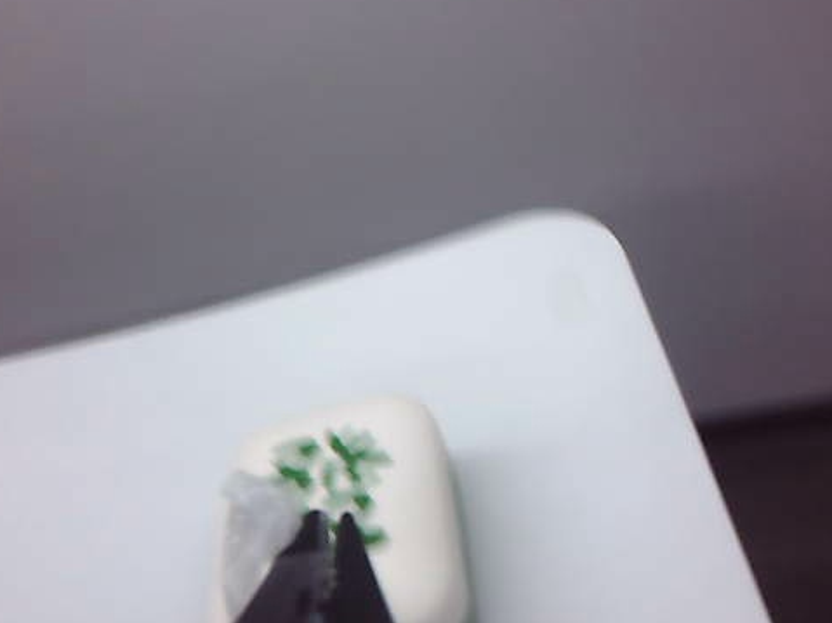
What's the distance from the claw tips to the mahjong at <402, 504>? Report lengths in centimetres.
18.8
